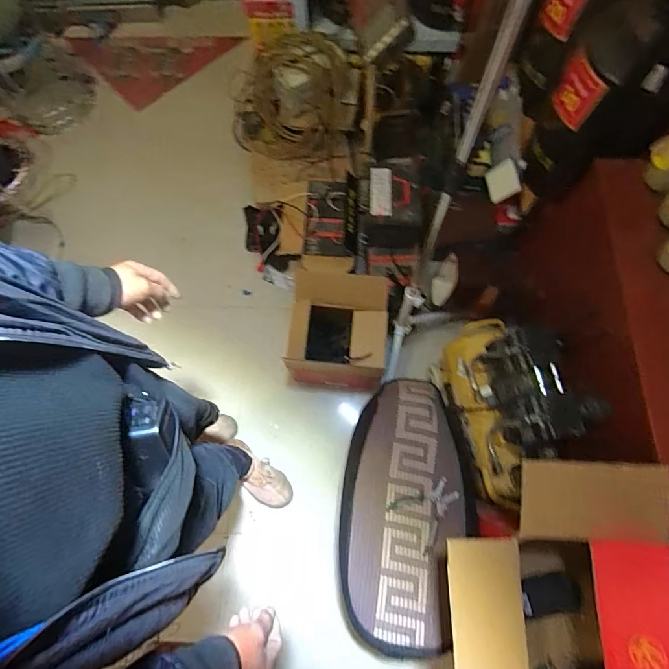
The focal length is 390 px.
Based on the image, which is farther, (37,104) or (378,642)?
(37,104)

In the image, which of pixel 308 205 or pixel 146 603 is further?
pixel 308 205

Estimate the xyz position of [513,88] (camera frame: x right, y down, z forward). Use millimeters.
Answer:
(590, -812, 1277)

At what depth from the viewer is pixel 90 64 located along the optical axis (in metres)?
1.815

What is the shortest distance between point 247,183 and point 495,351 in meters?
1.197

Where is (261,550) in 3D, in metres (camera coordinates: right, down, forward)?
(-0.239, 0.708, 1.267)

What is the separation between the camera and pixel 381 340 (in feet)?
3.957

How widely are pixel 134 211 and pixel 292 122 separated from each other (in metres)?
0.823

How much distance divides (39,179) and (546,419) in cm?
205.1

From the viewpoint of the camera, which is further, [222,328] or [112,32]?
[112,32]

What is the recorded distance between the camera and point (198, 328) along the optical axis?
4.830 ft

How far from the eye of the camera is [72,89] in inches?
70.01

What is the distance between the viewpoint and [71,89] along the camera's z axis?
5.845ft

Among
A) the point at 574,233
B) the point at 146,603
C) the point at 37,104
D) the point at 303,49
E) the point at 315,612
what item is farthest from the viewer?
the point at 37,104

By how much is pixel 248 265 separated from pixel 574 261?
3.670ft

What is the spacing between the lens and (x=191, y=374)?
4.617ft

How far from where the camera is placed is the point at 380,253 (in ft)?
4.563

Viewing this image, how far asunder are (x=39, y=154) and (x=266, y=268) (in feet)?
3.707

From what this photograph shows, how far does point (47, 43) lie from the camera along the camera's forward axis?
171.9cm

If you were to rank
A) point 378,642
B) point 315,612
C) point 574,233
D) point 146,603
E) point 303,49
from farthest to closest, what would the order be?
1. point 303,49
2. point 315,612
3. point 574,233
4. point 378,642
5. point 146,603

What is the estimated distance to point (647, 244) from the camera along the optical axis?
0.899 meters

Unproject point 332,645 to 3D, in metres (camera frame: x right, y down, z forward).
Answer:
(-0.007, 0.965, 1.201)

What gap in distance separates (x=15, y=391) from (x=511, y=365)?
0.970 metres
